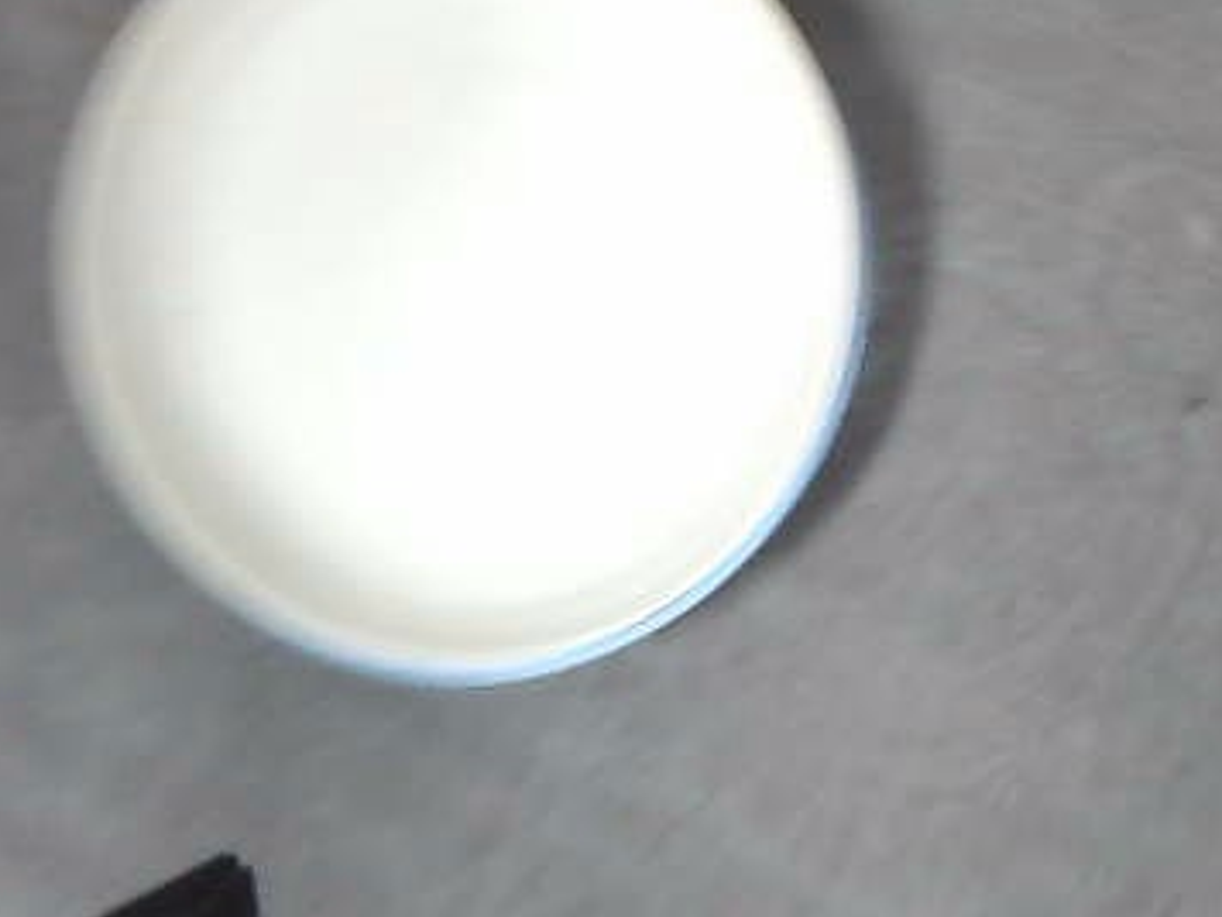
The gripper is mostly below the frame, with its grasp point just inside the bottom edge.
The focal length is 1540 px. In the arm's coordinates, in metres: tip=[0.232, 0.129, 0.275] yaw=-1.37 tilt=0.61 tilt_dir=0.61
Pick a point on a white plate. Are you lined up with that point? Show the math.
White plate: pixel (465, 269)
Going straight down, the gripper lands at: (1111, 846)
Offset right in the picture: about -0.161 m
Offset up in the picture: about 0.147 m
Picture right, in the arm's axes = (cos(yaw), sin(yaw)) = (cos(-1.37), sin(-1.37)) = (0.199, -0.980)
Picture up, in the arm's axes = (-sin(yaw), cos(yaw)) = (0.980, 0.199)
Move = offset right * picture right + offset up * picture up = -0.161 * (0.199, -0.980) + 0.147 * (0.980, 0.199) = (0.112, 0.187) m
Goal = tip + move = (0.232, 0.129) + (0.112, 0.187) = (0.344, 0.316) m
Length of the move = sqrt(0.112^2 + 0.187^2) = 0.218 m
Lined up (within 0.02 m)? 0.218 >= 0.02, so no
